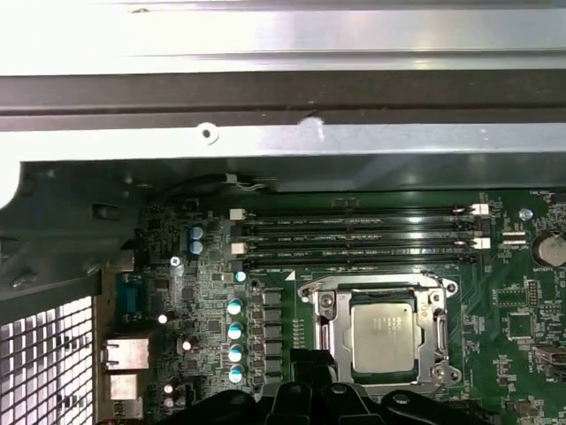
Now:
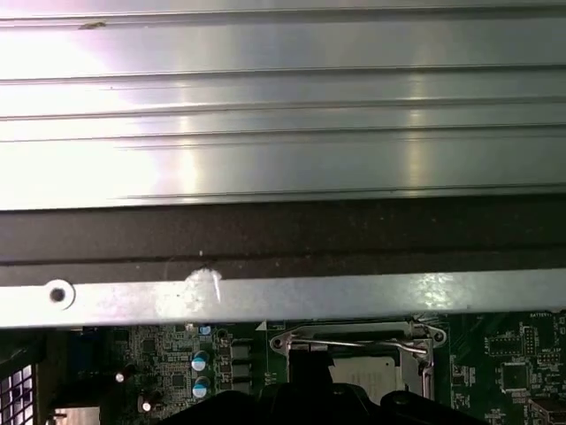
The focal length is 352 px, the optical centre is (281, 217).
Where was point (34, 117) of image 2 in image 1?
hidden
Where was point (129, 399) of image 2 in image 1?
[168, 343]
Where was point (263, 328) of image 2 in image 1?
[292, 277]
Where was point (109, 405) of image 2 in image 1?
[153, 343]
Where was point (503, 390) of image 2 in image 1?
[510, 338]
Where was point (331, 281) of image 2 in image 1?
[401, 127]
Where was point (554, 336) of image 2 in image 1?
[555, 288]
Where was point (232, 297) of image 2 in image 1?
[332, 137]
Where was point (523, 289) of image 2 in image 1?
[537, 137]
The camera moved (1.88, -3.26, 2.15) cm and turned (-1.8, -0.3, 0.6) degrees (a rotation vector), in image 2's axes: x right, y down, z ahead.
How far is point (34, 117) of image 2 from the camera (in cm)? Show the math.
Match in image 1: hidden, so can't triangulate
Depth ≈ 23.2 cm
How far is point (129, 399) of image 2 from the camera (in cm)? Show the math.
Match in image 1: (168, 343)
Lens distortion: small
Corrected for the turn = (168, 343) rotated by (1.8, 0.3, -0.6) degrees = (172, 332)
Parallax in y = 332 − 399 = -67 px
Pixels from centre = 332 − 217 = 115 px
Depth = (focal length × move down − pixels from centre × move ahead) ÷ parallax = (352 × (-3.26) − 115 × 2.15) ÷ (-67) = (-1147.52 − 247.25) ÷ (-67) = -1394.77 ÷ (-67) = 20.8 cm
